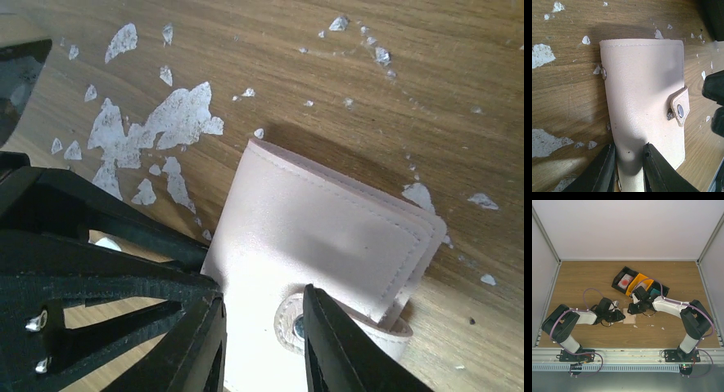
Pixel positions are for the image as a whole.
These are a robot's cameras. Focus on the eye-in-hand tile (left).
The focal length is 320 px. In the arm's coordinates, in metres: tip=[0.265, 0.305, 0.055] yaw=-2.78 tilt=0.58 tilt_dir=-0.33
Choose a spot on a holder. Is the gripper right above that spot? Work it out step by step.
Holder: at (327, 237)
Going straight down, the gripper lands at: (296, 279)
Gap right in the picture ≈ 0.012 m
Gap up in the picture ≈ 0.017 m
Picture right, in the arm's axes = (cos(yaw), sin(yaw)) = (cos(-2.78), sin(-2.78)) = (-0.935, -0.354)
Picture up, in the arm's axes = (-sin(yaw), cos(yaw)) = (0.354, -0.935)
Move = gap right × picture right + gap up × picture up = 0.012 × (-0.935, -0.354) + 0.017 × (0.354, -0.935) = (-0.005, -0.020) m
Goal = tip + move = (0.265, 0.305) + (-0.005, -0.020) = (0.260, 0.285) m
Length of the move = √((-0.005)² + (-0.020)²) = 0.021 m
Lined up (within 0.02 m)? 0.021 ≥ 0.02, so no
